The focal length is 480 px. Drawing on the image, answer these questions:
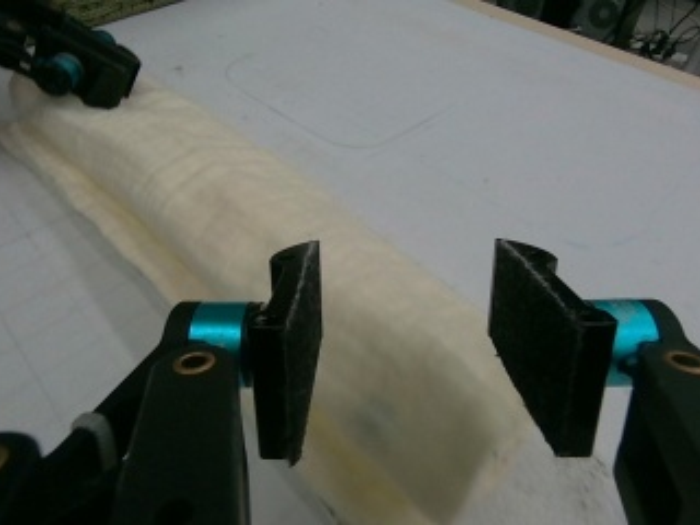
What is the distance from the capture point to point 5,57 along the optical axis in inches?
8.76

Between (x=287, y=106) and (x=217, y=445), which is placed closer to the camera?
(x=217, y=445)

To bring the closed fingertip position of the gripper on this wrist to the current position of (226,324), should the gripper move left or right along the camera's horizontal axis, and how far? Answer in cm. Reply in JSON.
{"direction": "left", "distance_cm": 3.0}

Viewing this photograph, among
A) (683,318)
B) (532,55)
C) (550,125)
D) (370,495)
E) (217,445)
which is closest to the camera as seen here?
(217,445)

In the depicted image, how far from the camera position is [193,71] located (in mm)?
330

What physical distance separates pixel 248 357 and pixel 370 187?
0.600 feet

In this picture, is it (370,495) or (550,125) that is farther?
(550,125)

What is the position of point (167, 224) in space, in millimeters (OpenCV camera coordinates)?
(-76, -16, 200)

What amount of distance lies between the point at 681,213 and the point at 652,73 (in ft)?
0.526

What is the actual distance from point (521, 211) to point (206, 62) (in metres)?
0.244

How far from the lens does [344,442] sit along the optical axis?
6.02 inches

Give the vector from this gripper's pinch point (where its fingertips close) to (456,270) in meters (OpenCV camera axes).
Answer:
(0.036, -0.003, 0.096)

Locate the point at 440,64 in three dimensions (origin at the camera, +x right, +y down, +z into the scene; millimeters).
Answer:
(66, -142, 339)

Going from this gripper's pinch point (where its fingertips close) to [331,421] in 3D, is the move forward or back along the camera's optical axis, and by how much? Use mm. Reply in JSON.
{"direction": "forward", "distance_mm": 45}

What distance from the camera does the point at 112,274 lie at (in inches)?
8.10

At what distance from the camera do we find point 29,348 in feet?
0.594

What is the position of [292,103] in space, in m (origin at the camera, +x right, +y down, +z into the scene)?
(-0.036, -0.100, 0.301)

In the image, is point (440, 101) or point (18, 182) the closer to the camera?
point (18, 182)

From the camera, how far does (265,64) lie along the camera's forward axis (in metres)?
0.336

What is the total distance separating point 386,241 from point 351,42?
21.9 cm

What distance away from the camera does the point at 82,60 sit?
0.778ft

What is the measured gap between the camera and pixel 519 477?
0.150 metres

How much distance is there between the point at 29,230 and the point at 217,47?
0.667ft

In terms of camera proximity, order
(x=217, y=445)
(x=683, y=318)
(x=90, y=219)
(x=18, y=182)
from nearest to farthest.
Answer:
1. (x=217, y=445)
2. (x=683, y=318)
3. (x=90, y=219)
4. (x=18, y=182)

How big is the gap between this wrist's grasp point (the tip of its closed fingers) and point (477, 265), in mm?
109

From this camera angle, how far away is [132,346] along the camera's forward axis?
7.15 inches

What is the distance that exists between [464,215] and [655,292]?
8.9 cm
